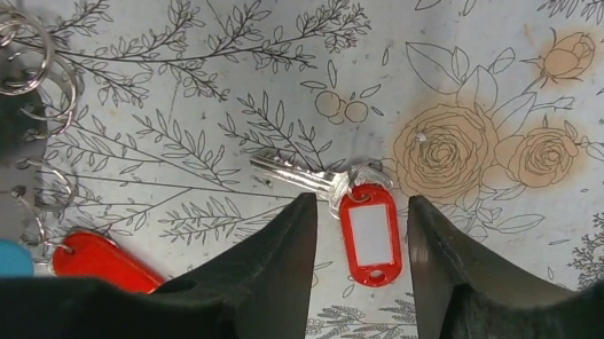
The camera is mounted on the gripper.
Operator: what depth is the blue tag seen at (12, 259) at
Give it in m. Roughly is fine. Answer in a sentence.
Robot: Seen from the camera, the blue tag seen at (12, 259) lies at a depth of 0.15 m.
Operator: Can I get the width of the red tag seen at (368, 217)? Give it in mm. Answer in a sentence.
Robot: A grasp on the red tag seen at (368, 217) requires a jaw opening of about 22 mm.
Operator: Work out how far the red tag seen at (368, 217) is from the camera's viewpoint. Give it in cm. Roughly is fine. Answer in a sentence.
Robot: Seen from the camera, the red tag seen at (368, 217) lies at a depth of 17 cm.
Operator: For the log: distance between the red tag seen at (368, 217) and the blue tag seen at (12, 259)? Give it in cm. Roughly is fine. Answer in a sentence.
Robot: The red tag seen at (368, 217) and the blue tag seen at (12, 259) are 12 cm apart.
